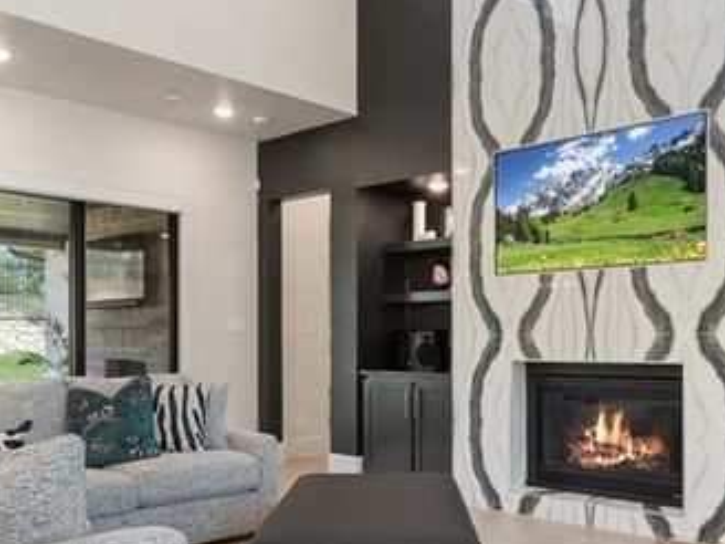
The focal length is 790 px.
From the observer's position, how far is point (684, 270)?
4.06 m

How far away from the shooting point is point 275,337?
690 centimetres

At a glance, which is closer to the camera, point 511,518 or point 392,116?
point 511,518

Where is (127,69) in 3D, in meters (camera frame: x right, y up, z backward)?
(-1.49, 1.27, -5.30)

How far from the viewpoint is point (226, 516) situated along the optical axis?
4023 mm

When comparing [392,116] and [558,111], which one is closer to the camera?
[558,111]

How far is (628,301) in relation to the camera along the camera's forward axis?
4.26 meters

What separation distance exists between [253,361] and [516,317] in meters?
2.90

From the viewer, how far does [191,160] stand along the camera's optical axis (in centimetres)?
666

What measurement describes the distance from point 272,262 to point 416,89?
80.7 inches

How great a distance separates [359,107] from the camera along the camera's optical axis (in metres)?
6.21

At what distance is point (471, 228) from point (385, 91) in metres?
1.54

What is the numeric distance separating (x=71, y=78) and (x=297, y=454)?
3850 mm

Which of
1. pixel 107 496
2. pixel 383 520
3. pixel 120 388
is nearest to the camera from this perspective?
pixel 383 520

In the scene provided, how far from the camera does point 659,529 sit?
4.02 metres

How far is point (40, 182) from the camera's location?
19.1 ft

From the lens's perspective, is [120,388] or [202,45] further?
[202,45]

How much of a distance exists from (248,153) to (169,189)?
862mm

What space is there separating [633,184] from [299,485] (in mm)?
2479

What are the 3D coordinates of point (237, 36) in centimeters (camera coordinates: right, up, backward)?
(-82, 155, -551)

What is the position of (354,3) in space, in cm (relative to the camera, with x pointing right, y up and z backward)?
(-3, 204, -630)

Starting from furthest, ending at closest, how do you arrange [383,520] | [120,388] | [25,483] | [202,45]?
1. [202,45]
2. [120,388]
3. [383,520]
4. [25,483]

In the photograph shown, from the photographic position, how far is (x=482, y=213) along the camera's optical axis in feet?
16.3
